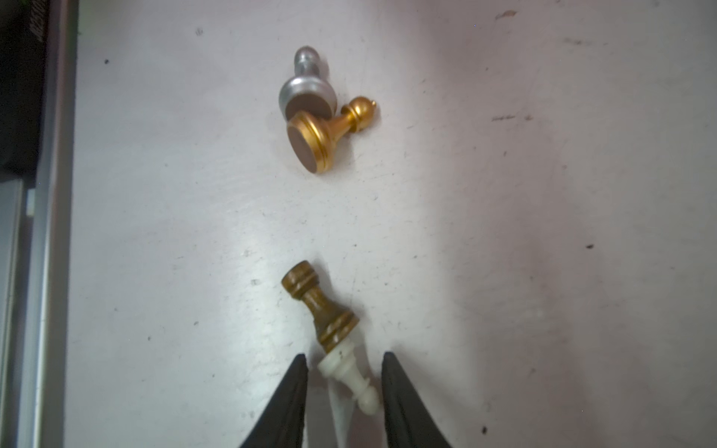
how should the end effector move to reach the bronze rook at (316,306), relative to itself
left: 0.012 metres; up: 0.020 metres; forward: 0.009 metres

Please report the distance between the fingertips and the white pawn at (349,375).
0.006 metres

